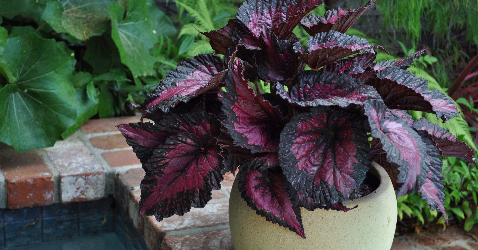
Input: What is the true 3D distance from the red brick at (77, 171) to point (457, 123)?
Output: My estimate is 3.2 ft.
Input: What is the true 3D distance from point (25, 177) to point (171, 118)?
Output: My estimate is 1.9 ft.
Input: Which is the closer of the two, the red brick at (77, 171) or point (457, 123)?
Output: The nearer one is the red brick at (77, 171).
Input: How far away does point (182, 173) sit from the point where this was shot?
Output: It's roughly 2.9 ft from the lens.
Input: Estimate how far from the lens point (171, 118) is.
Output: It's roughly 3.0 ft from the lens.
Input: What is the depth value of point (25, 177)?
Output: Approximately 4.4 ft.
